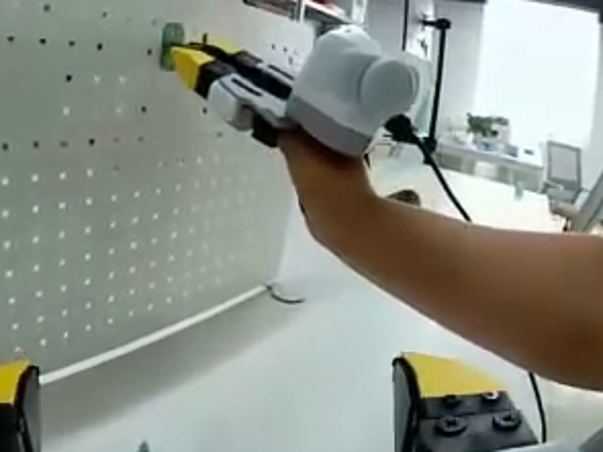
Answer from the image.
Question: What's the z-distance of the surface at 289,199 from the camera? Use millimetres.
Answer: About 606 mm.

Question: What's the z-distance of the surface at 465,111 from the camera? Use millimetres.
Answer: About 5213 mm.

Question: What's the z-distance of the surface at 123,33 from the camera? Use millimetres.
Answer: About 302 mm.

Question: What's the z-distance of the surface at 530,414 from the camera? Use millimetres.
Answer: About 417 mm.

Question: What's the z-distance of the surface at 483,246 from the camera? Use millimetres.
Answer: About 272 mm.

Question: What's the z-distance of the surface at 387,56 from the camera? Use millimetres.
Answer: About 246 mm.

